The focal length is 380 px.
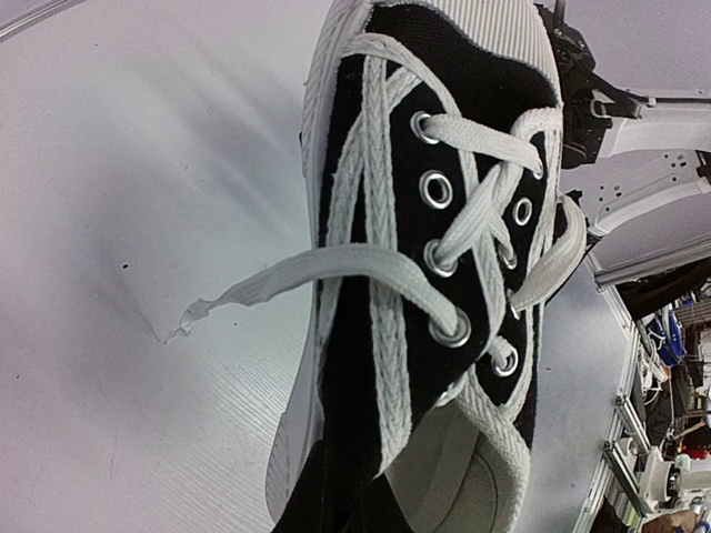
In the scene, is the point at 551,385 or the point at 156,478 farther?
the point at 551,385

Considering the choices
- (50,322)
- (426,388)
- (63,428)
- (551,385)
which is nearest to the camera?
(426,388)

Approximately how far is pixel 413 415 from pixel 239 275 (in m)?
0.331

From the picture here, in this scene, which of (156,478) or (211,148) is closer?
(156,478)

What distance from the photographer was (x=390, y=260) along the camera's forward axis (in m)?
0.073

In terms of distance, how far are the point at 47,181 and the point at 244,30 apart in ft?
1.142

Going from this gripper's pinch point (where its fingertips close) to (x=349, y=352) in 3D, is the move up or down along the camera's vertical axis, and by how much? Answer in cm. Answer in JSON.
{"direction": "up", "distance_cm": 3.3}

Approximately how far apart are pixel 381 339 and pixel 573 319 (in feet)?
2.378

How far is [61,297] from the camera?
0.285m

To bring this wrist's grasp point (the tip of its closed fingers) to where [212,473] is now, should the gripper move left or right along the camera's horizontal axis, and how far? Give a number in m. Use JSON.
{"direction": "left", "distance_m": 0.128}

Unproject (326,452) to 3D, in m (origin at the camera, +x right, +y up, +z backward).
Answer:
(-0.004, -0.041, -0.073)

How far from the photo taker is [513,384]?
0.277 feet

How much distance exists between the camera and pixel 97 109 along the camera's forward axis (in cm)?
34.3

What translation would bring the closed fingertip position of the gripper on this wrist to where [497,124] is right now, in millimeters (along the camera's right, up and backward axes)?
(42, 89, -2)

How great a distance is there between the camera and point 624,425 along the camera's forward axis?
658 millimetres

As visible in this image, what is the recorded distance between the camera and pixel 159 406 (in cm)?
30.5

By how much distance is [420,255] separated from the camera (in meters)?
0.077

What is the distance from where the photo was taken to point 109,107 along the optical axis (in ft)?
1.151

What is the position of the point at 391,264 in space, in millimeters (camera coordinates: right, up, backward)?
(9, -1, -73)

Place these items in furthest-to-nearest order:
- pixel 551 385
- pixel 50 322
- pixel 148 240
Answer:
pixel 551 385, pixel 148 240, pixel 50 322

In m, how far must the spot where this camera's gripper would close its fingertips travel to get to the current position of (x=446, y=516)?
0.041

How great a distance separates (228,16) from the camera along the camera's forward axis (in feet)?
1.532

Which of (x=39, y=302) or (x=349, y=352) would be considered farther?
(x=39, y=302)

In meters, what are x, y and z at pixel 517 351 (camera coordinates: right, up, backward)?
(0.042, -0.023, -0.086)

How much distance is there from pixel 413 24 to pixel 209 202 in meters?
0.341

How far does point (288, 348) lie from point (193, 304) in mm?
107

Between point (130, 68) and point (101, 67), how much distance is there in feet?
0.126
